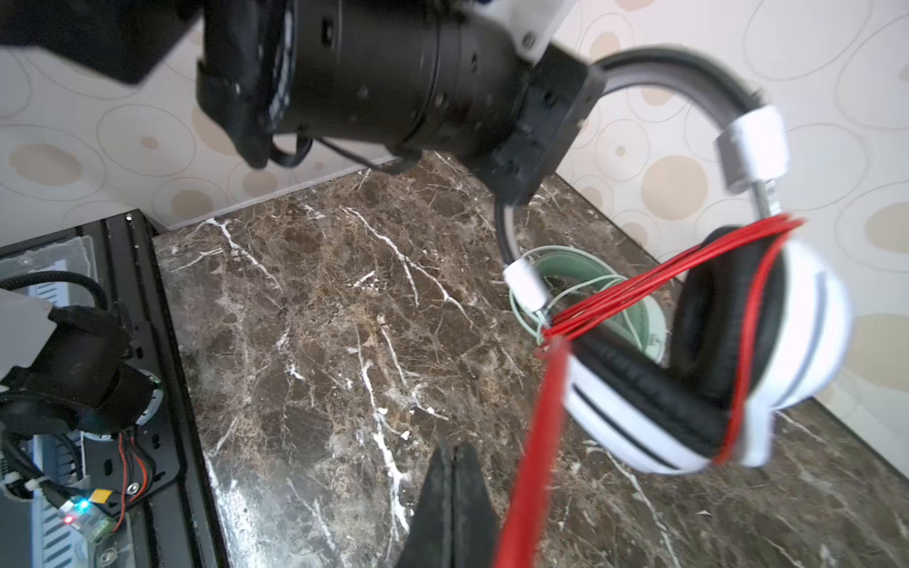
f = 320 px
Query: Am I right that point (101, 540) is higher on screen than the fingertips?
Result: no
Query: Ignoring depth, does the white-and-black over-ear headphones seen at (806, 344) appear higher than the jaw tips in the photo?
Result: yes
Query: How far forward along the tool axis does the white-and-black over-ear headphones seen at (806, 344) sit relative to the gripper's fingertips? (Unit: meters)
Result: 0.051 m
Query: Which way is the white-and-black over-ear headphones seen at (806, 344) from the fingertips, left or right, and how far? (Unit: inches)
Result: right by 6.2 in
